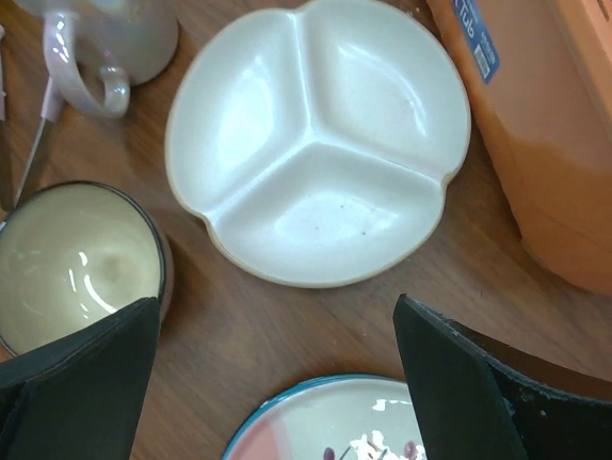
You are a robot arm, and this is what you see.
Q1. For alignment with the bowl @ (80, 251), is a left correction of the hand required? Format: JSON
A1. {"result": true}

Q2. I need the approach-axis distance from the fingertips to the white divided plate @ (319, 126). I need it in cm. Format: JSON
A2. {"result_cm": 17.8}

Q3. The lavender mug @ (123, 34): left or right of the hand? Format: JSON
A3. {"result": "left"}

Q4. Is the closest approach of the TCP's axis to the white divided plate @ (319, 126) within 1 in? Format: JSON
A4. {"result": false}

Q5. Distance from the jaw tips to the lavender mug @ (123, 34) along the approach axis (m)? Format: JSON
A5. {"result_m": 0.224}

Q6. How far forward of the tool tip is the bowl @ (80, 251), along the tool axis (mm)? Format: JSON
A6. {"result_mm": 132}

